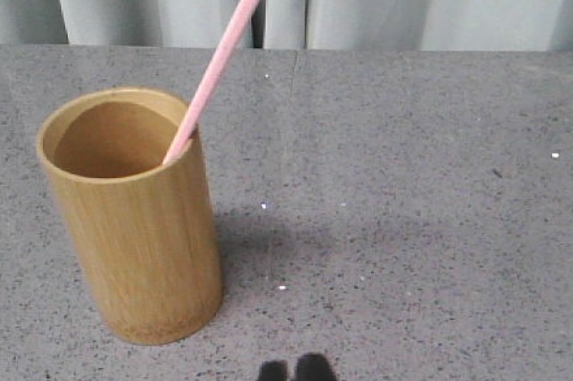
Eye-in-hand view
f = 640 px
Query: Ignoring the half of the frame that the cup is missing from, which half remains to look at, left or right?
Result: left
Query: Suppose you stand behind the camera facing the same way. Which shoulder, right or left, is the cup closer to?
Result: left
